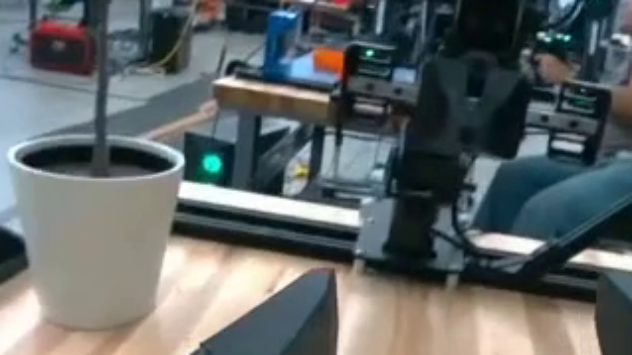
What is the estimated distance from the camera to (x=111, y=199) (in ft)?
1.764

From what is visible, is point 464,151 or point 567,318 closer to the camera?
point 464,151

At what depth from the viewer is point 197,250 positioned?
767 mm

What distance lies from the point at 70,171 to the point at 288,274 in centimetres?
24.5

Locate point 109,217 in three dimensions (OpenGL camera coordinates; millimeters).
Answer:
(-160, -32, -543)

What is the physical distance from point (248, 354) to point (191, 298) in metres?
0.597

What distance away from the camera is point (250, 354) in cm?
7.6

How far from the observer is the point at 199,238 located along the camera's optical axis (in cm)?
79.6

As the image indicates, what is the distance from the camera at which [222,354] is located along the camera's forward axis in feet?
0.250

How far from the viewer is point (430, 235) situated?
2.421 ft

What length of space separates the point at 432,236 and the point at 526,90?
0.346 m

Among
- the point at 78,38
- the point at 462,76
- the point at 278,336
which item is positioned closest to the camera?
the point at 278,336

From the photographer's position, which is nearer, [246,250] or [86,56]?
[246,250]

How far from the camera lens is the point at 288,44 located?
6.976 feet

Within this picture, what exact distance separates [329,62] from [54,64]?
4.231 metres

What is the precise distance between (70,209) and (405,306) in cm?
33.5

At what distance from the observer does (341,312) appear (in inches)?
25.67

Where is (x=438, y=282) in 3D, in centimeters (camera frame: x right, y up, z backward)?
(14.4, -12.3, -73.8)

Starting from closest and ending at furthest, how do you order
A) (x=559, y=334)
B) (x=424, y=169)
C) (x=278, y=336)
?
(x=278, y=336) → (x=559, y=334) → (x=424, y=169)

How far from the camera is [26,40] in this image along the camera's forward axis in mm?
6254

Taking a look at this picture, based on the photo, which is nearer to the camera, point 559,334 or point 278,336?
point 278,336

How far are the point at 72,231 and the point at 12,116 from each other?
4.330 meters

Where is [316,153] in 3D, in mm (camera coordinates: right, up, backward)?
(10, 106, -2919)
